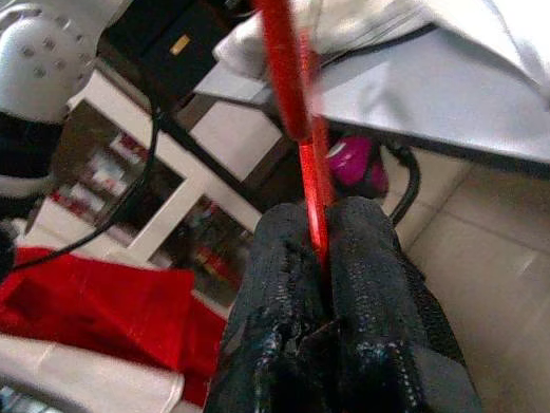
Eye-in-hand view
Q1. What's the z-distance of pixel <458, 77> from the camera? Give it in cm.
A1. 26.4

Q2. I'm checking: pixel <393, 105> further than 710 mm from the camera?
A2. No.

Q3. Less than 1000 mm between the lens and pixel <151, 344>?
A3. Yes.

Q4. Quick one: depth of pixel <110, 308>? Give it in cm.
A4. 61.5

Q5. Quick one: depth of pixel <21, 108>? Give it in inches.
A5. 9.7

